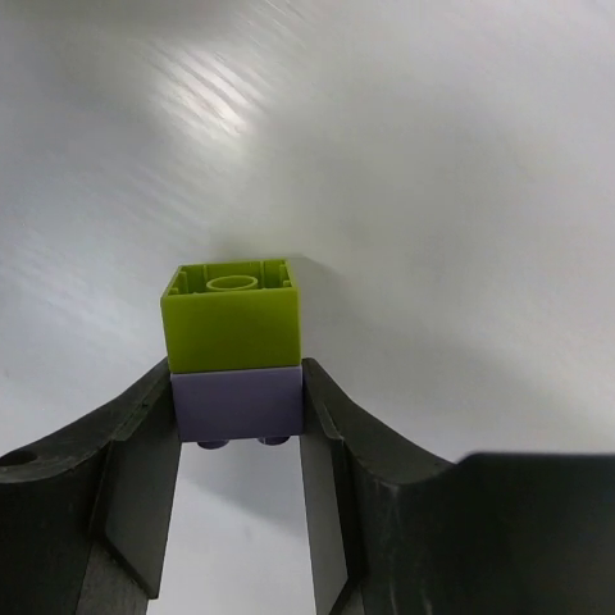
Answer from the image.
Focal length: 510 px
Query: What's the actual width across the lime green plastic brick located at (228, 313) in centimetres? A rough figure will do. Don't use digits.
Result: three centimetres
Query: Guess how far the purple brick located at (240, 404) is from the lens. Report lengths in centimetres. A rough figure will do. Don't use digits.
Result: twelve centimetres
